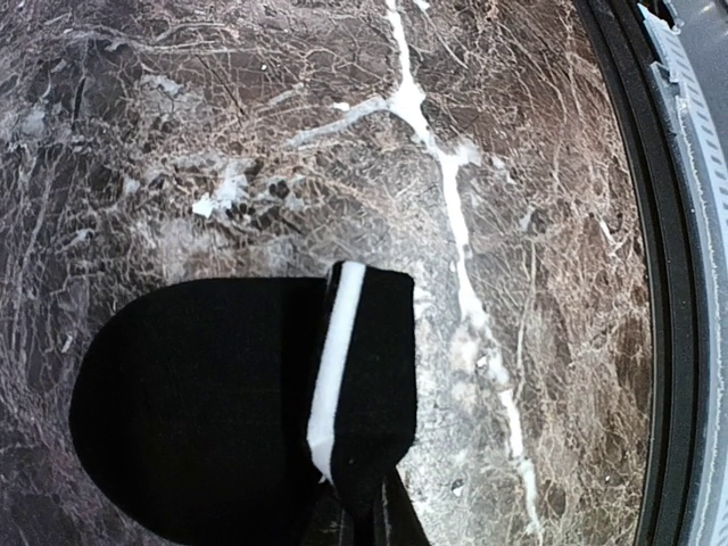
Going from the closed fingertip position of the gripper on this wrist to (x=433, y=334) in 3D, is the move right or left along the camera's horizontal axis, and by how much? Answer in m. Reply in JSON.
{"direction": "right", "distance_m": 0.021}

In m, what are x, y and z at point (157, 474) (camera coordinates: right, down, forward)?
(-0.054, 0.055, 0.088)

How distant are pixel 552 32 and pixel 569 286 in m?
0.13

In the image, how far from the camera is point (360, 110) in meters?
0.12

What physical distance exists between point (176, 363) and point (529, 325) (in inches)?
4.30

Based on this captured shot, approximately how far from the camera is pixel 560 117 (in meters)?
0.14

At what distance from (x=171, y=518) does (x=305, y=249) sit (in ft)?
0.29

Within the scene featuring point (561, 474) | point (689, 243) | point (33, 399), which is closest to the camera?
point (33, 399)

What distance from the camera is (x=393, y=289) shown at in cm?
9.5

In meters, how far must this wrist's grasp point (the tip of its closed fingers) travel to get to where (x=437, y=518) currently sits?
0.03

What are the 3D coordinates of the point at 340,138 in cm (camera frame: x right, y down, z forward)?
(-0.4, -4.3, 11.8)

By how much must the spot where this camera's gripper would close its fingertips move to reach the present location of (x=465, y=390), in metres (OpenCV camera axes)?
(0.032, -0.018, 0.020)

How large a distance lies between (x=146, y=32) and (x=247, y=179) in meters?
0.08

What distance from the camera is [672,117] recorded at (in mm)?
165

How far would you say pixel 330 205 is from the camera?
0.11 meters

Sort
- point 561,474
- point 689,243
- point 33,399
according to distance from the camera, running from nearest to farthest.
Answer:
point 33,399 → point 561,474 → point 689,243

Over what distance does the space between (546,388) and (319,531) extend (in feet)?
0.30

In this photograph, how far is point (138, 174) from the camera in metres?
0.10

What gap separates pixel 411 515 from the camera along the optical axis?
0.221ft

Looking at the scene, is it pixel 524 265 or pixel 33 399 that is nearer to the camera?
pixel 33 399

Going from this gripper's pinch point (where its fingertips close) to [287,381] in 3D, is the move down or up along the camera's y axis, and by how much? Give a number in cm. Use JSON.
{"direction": "up", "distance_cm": 2.7}

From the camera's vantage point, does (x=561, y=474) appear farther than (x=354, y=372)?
Yes

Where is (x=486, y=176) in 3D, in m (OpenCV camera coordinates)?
(0.045, -0.034, 0.127)

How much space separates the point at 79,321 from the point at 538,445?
5.94 inches

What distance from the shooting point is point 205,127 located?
10.9 cm

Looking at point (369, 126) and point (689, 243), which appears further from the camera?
point (689, 243)

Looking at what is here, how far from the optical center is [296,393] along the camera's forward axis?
0.10 metres
